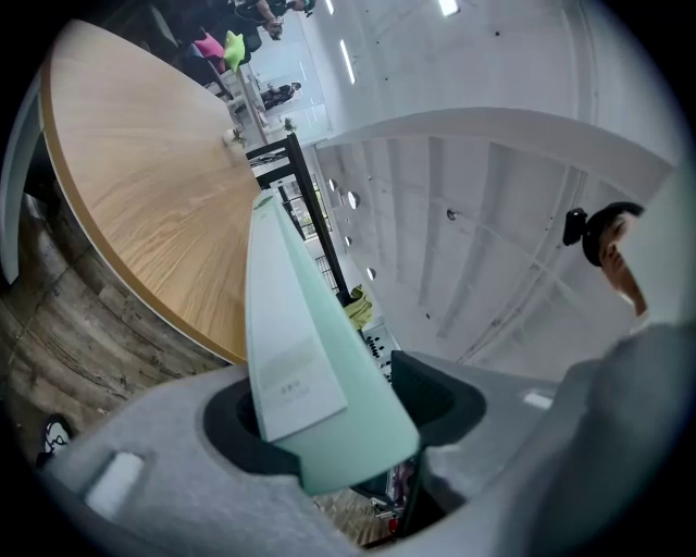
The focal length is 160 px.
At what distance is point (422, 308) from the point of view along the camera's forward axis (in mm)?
4577

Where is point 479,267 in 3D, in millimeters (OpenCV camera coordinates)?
(2376, -126, 2494)

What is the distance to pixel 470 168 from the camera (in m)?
1.934

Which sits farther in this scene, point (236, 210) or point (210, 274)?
point (236, 210)

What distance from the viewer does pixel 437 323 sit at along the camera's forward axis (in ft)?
13.629

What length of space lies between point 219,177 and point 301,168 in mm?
561

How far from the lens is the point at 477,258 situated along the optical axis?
96.87 inches

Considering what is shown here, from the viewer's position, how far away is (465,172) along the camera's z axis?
6.714 ft

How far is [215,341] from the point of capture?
18.6 centimetres

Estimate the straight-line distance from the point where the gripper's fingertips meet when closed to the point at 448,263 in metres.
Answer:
3.765

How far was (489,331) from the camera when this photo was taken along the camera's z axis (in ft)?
8.407

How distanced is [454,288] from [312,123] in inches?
216.81

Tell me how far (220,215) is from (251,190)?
1.165ft

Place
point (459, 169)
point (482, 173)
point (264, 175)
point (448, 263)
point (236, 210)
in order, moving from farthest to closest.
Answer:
point (448, 263), point (459, 169), point (482, 173), point (264, 175), point (236, 210)

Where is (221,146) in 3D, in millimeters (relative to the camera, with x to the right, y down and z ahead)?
(-388, -395, 354)

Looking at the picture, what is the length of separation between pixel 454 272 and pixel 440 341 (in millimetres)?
2352

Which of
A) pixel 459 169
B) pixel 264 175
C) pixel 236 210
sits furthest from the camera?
pixel 459 169

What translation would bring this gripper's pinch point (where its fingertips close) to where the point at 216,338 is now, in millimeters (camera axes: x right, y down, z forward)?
(-194, 40, 80)

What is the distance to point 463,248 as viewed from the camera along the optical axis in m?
2.691

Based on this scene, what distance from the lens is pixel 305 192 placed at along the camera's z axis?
2.826 feet

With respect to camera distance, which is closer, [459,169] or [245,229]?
[245,229]

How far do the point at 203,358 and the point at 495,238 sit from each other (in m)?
3.587

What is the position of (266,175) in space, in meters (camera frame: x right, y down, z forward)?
(-0.429, -0.528, 0.754)

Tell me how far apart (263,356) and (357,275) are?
24.761 ft

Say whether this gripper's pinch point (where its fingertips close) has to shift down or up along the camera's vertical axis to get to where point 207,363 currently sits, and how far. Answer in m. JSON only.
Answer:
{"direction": "down", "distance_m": 0.499}

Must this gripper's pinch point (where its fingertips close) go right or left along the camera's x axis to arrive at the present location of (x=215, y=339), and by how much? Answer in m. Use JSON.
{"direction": "left", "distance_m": 0.193}

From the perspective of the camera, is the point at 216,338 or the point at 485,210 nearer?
the point at 216,338
